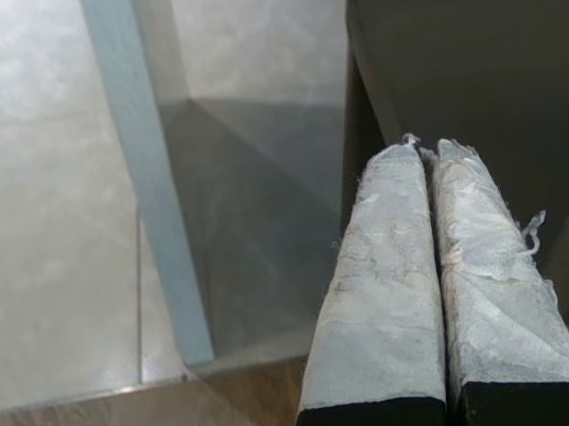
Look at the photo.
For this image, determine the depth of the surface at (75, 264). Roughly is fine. 1.11 m
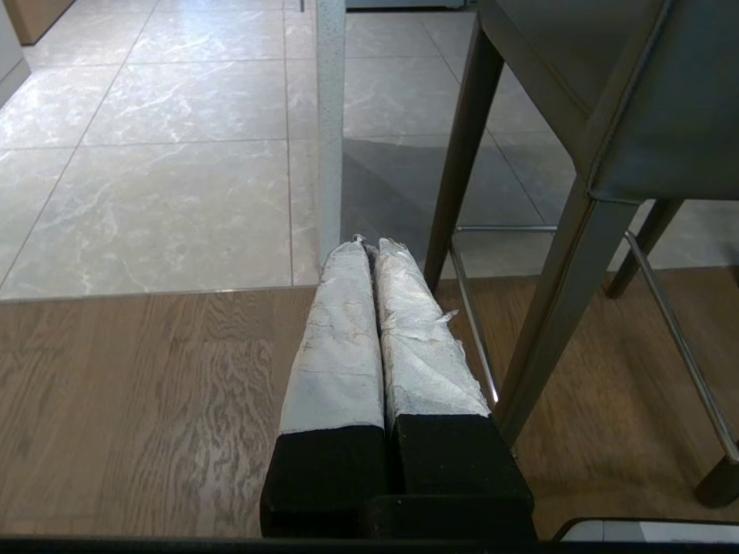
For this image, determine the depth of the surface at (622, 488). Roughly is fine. 0.81 m
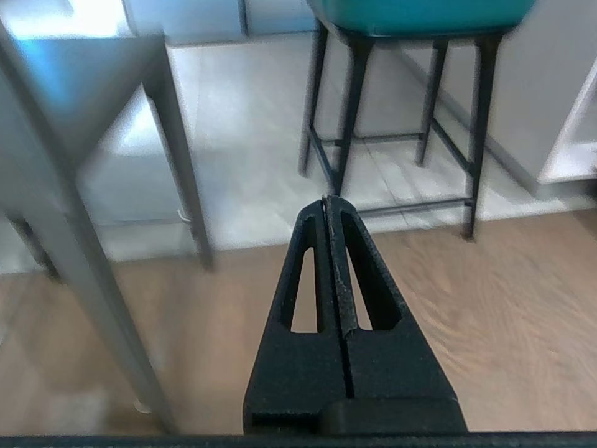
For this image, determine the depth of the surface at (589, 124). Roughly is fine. 1.34 m
